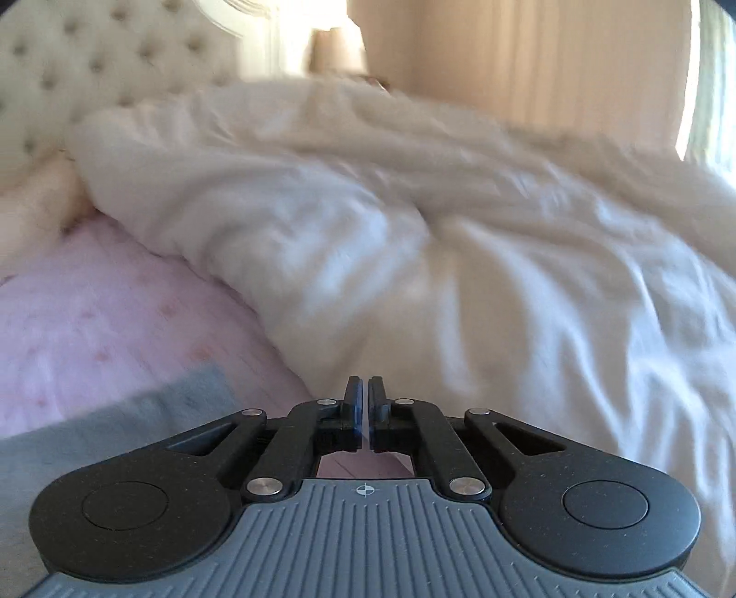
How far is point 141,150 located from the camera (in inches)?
14.76

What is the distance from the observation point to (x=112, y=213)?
0.38 meters

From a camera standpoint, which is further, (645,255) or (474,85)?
(474,85)

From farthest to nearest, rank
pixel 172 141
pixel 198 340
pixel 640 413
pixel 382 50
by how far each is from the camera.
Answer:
1. pixel 382 50
2. pixel 172 141
3. pixel 198 340
4. pixel 640 413

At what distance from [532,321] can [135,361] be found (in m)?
0.30

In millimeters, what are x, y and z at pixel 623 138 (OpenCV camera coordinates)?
(994, -650, 924)

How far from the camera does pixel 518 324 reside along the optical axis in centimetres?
17.7

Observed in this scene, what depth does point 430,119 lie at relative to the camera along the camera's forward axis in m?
0.54

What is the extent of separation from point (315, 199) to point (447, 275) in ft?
0.49

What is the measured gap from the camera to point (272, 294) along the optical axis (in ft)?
0.80

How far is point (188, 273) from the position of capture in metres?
0.34

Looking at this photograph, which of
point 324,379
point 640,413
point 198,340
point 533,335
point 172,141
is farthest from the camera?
point 172,141

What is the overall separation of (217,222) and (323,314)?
164mm

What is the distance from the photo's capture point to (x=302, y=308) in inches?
8.98

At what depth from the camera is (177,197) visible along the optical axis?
0.33 meters

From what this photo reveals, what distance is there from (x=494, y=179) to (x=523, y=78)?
51.23 inches

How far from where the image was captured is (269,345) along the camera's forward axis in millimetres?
269

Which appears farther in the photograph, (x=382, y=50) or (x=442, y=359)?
(x=382, y=50)

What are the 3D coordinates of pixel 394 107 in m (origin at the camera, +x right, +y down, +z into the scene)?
(0.059, -0.397, 0.602)

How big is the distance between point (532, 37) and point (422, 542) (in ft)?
5.45

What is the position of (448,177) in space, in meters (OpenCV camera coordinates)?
(0.087, -0.136, 0.337)

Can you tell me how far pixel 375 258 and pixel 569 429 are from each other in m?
0.18
